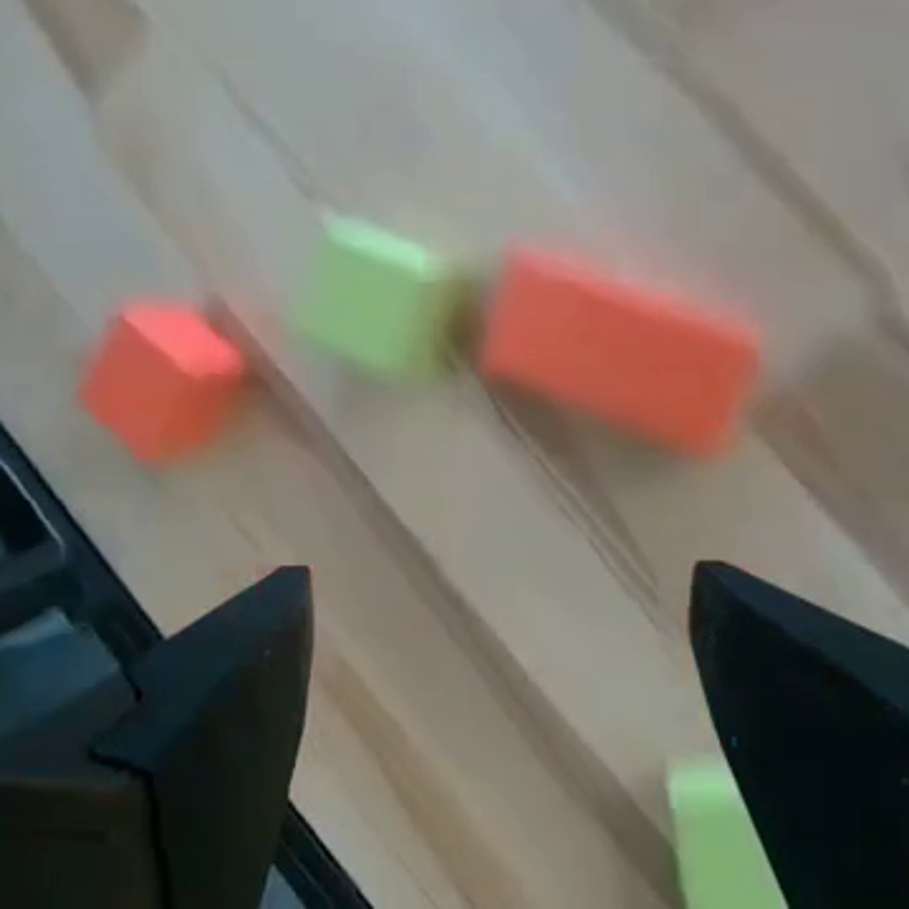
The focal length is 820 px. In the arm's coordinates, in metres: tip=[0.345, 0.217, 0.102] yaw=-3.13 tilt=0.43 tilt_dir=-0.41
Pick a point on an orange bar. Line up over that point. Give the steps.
Orange bar: pixel (619, 349)
Going straight down, the gripper lands at: (642, 457)
Gap right in the image ≈ -0.005 m
Gap up in the image ≈ 0.028 m
Image right, in the arm's axes = (cos(yaw), sin(yaw)) = (cos(-3.13), sin(-3.13)) = (-1.000, -0.012)
Image up, in the arm's axes = (-sin(yaw), cos(yaw)) = (0.012, -1.000)
Move = gap right × image right + gap up × image up = -0.005 × (-1.000, -0.012) + 0.028 × (0.012, -1.000) = (0.005, -0.028) m
Goal = tip + move = (0.345, 0.217) + (0.005, -0.028) = (0.350, 0.189) m
Length of the move = √(0.005² + (-0.028)²) = 0.028 m
Lined up already (within 0.02 m)? 0.028 ≥ 0.02, so no
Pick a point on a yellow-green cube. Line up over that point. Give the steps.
Yellow-green cube: pixel (374, 296)
Going straight down, the gripper lands at: (642, 457)
Gap right in the image ≈ -0.059 m
Gap up in the image ≈ 0.040 m
Image right, in the arm's axes = (cos(yaw), sin(yaw)) = (cos(-3.13), sin(-3.13)) = (-1.000, -0.012)
Image up, in the arm's axes = (-sin(yaw), cos(yaw)) = (0.012, -1.000)
Move = gap right × image right + gap up × image up = -0.059 × (-1.000, -0.012) + 0.040 × (0.012, -1.000) = (0.059, -0.039) m
Goal = tip + move = (0.345, 0.217) + (0.059, -0.039) = (0.404, 0.178) m
Length of the move = √(0.059² + (-0.039)²) = 0.071 m
Lined up already (within 0.02 m)? 0.071 ≥ 0.02, so no
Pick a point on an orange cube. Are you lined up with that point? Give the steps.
Orange cube: pixel (160, 380)
Going straight down, the gripper lands at: (642, 457)
Gap right in the image ≈ -0.121 m
Gap up in the image ≈ 0.017 m
Image right, in the arm's axes = (cos(yaw), sin(yaw)) = (cos(-3.13), sin(-3.13)) = (-1.000, -0.012)
Image up, in the arm's axes = (-sin(yaw), cos(yaw)) = (0.012, -1.000)
Move = gap right × image right + gap up × image up = -0.121 × (-1.000, -0.012) + 0.017 × (0.012, -1.000) = (0.121, -0.016) m
Goal = tip + move = (0.345, 0.217) + (0.121, -0.016) = (0.466, 0.201) m
Length of the move = √(0.121² + (-0.016)²) = 0.122 m
Lined up (within 0.02 m)? 0.122 ≥ 0.02, so no
